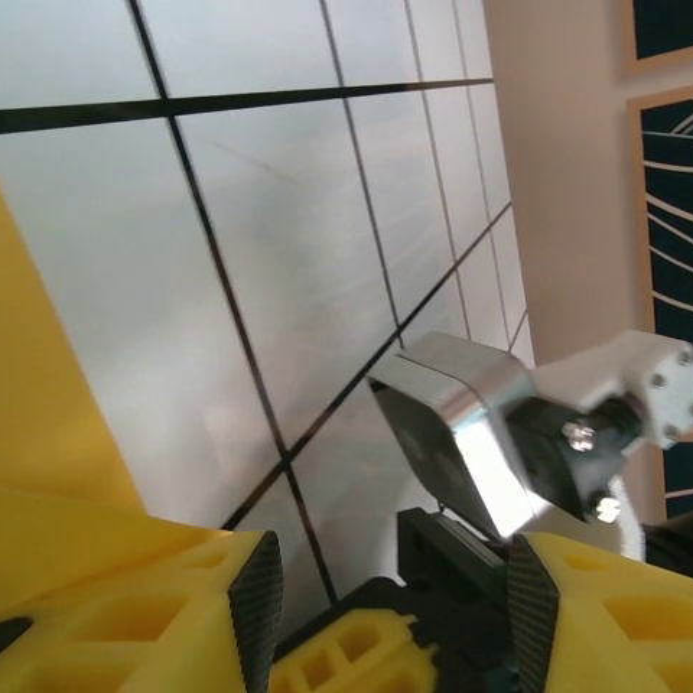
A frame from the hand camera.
Aiming the tool tip at the paper @ (0, 376) without moving forward requires 0.066 metres to the left and 0.027 metres up.
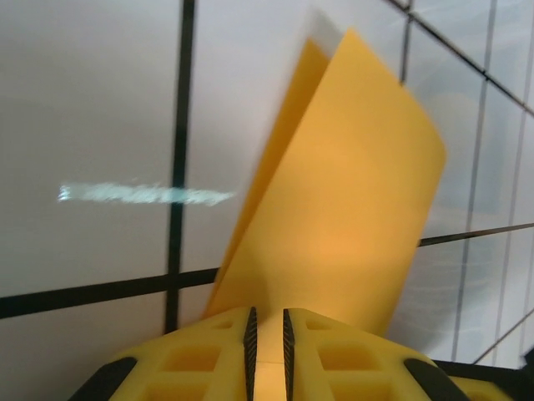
Aiming the tool tip at the paper @ (351, 209) without moving forward requires 0.030 metres to the right and 0.015 metres up.
